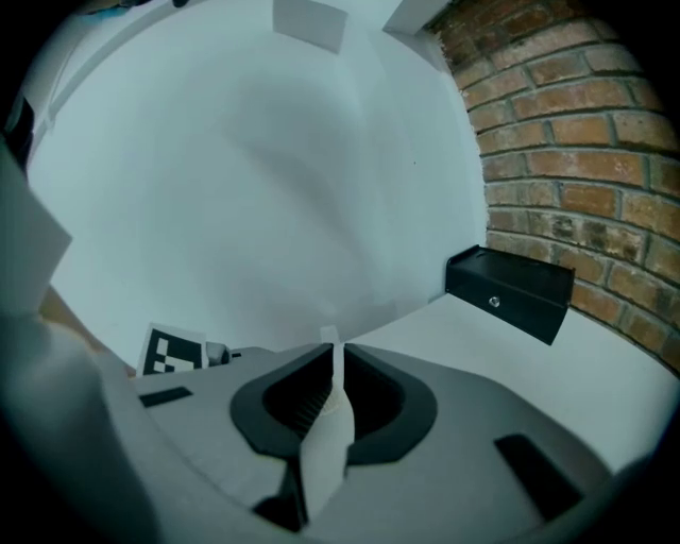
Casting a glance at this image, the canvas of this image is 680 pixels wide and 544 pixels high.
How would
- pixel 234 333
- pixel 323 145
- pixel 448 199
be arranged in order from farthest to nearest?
pixel 234 333 > pixel 323 145 > pixel 448 199

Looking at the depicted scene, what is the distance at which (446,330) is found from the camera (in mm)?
237

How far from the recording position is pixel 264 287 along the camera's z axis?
1.258 feet

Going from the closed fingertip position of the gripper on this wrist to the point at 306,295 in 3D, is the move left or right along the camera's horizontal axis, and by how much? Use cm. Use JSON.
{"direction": "left", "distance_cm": 8.2}

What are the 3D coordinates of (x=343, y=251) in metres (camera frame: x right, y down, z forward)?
(0.010, -0.046, 0.409)

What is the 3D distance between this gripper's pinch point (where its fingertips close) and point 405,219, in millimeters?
304

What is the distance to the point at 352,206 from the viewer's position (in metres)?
0.381

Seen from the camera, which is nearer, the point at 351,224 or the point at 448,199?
the point at 448,199

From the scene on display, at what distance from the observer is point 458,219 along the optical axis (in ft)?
0.968

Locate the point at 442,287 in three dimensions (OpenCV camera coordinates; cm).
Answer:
(24.2, 4.3, 34.0)

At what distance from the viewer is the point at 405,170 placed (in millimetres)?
266

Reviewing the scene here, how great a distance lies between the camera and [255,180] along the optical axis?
0.310 m

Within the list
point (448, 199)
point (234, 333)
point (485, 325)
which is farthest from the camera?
point (234, 333)

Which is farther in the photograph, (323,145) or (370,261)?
(370,261)

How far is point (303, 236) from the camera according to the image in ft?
1.226

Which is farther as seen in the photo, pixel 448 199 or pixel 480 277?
pixel 448 199

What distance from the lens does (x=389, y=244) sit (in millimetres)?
414

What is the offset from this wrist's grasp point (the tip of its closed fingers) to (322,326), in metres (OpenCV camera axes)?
(-0.044, 0.116, 0.349)

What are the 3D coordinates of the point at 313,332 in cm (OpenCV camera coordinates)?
(-7.7, 18.7, 45.5)

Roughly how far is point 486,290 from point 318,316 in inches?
15.73

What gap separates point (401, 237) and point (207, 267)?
47.5 cm

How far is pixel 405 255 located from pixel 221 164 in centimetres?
47.8

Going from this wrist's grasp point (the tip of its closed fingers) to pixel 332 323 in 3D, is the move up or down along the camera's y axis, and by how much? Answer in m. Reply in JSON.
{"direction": "down", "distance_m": 0.108}

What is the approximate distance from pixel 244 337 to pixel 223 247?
263mm

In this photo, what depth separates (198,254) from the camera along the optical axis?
317 mm

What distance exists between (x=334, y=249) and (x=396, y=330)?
239 millimetres

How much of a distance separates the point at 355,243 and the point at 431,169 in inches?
9.54
